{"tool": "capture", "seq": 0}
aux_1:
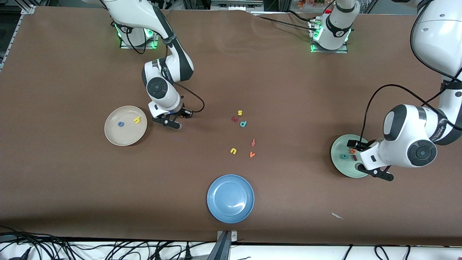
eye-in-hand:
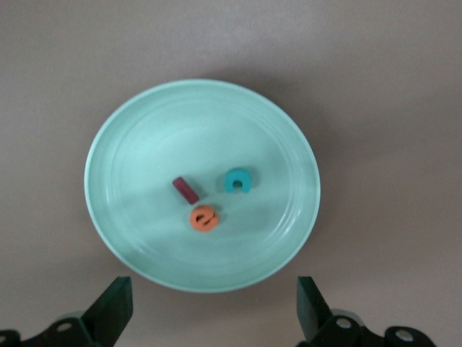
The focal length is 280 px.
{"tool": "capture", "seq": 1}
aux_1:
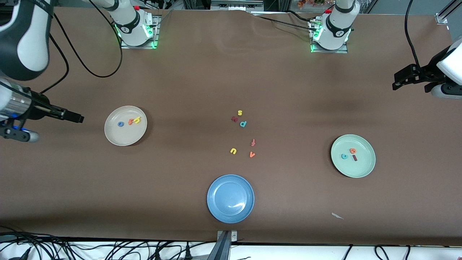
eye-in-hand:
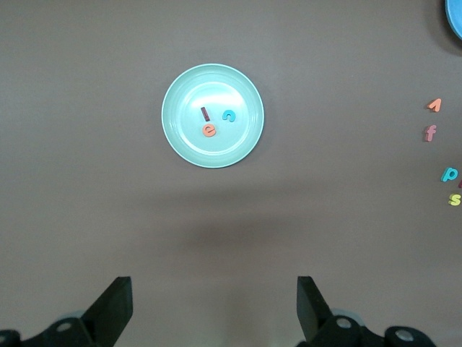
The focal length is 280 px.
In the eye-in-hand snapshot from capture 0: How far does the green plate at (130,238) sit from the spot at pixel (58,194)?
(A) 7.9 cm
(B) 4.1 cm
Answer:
(A)
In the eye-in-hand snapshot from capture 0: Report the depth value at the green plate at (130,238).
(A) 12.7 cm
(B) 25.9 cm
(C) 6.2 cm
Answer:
(B)
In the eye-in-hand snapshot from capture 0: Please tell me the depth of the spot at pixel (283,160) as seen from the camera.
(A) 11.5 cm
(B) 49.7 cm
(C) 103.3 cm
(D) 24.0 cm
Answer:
(D)
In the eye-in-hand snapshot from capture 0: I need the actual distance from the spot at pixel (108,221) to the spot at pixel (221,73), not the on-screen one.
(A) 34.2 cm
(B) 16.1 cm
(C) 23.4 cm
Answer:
(B)
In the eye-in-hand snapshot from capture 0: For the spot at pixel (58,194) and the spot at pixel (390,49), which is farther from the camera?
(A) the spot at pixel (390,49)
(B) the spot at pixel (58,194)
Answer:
(B)
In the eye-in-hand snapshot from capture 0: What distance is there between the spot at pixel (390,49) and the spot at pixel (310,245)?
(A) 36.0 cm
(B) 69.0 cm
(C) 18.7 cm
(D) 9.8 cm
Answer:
(C)
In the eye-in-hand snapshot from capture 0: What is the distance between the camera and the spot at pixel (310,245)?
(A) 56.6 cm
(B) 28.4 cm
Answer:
(B)
